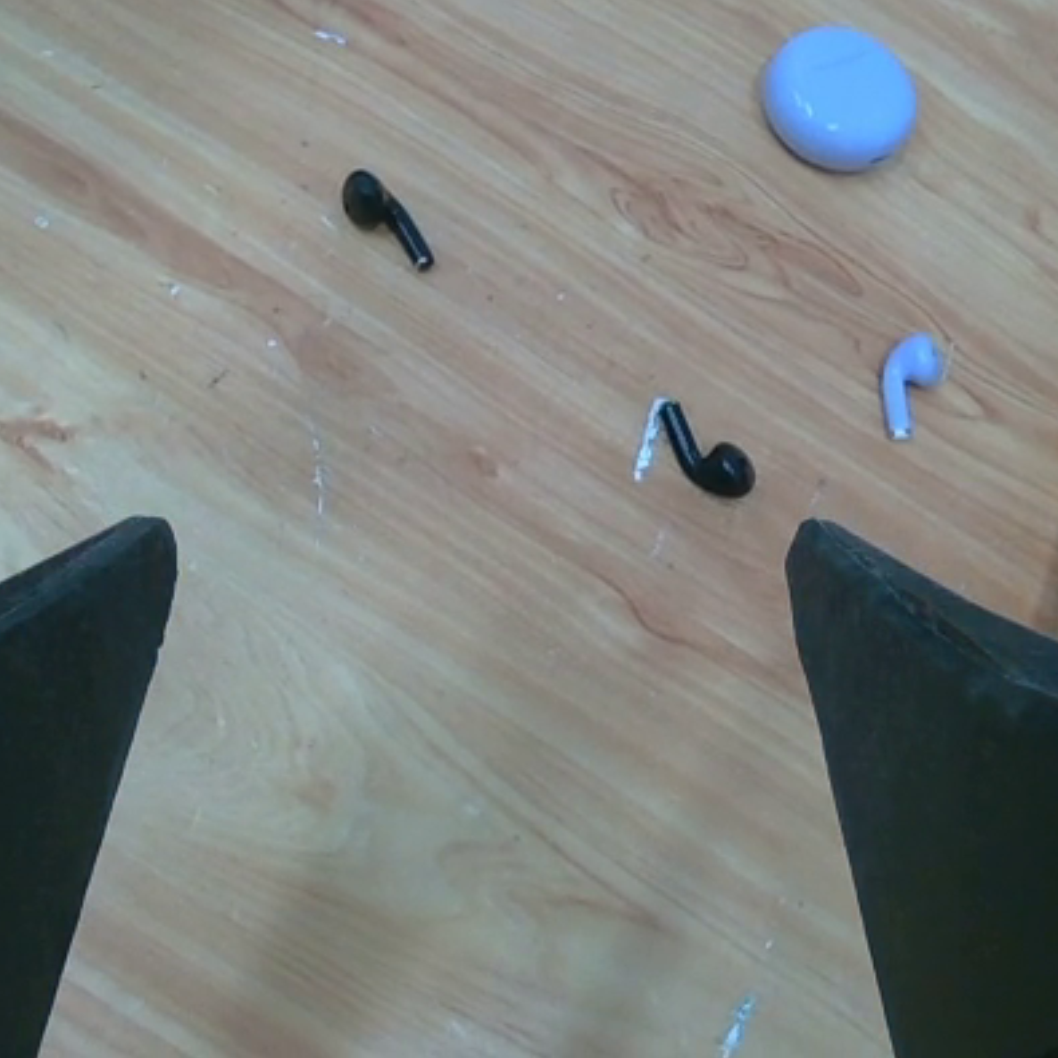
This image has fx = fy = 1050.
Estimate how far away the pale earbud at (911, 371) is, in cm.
31.3
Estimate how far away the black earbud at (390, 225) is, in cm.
28.5
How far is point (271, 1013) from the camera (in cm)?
21.6
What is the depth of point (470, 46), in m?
0.327
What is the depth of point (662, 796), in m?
0.250
